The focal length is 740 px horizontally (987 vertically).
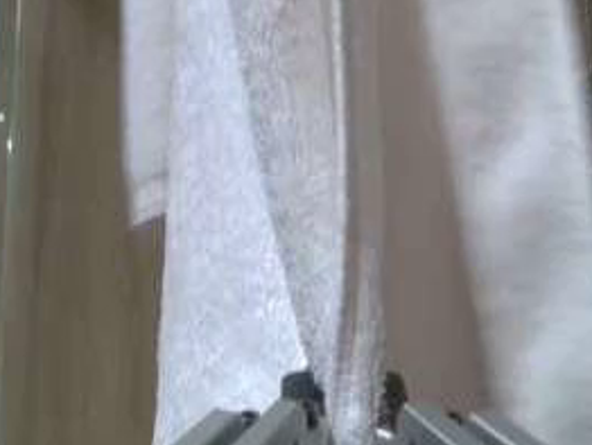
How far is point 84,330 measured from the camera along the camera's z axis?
3.173ft

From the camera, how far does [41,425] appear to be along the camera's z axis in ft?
3.037

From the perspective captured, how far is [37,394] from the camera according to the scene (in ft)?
3.043

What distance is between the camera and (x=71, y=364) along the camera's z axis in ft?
3.121

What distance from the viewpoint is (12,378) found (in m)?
0.907

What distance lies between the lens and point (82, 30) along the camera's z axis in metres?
1.016

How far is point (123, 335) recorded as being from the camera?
99.0 cm

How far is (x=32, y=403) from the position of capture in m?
0.925

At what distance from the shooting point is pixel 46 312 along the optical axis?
94.5 centimetres
